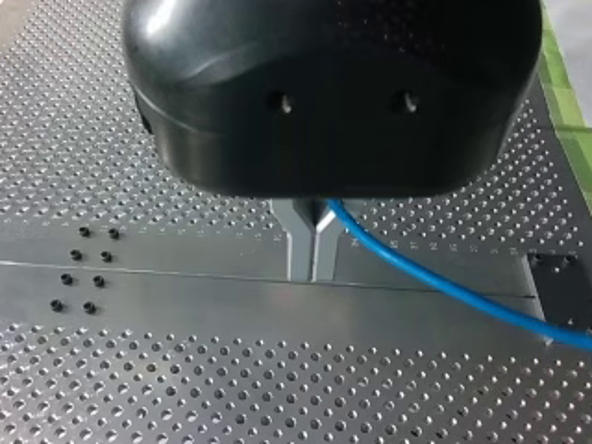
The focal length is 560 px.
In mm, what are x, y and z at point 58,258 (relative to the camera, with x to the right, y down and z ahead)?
(-234, 36, 544)

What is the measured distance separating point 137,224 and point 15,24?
17.95 inches

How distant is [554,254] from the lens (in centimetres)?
57.7

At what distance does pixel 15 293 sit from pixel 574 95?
72.0cm

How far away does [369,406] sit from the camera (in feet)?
1.51

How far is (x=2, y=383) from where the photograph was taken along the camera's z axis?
0.46 m

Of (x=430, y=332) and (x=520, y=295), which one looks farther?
(x=520, y=295)

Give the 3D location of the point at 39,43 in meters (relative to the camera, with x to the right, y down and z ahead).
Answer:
(-0.364, -0.254, 0.794)

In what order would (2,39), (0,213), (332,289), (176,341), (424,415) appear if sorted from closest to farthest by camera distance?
(424,415)
(176,341)
(332,289)
(0,213)
(2,39)

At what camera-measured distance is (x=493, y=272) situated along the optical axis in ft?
1.84

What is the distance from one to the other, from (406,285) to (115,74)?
0.48 meters

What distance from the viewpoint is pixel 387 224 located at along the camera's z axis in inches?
23.53

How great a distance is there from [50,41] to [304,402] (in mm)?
640

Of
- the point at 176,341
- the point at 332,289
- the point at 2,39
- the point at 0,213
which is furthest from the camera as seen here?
the point at 2,39

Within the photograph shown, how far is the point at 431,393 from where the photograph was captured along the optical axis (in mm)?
474

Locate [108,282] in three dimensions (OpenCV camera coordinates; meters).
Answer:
(-0.179, 0.057, 0.529)

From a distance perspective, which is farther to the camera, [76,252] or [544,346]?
[76,252]

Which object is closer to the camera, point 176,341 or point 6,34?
point 176,341

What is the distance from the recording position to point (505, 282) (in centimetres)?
55.6

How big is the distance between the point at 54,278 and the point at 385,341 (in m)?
0.32

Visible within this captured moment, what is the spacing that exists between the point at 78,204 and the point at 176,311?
179mm

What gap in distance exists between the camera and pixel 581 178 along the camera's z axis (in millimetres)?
660

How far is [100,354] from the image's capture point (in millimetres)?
479
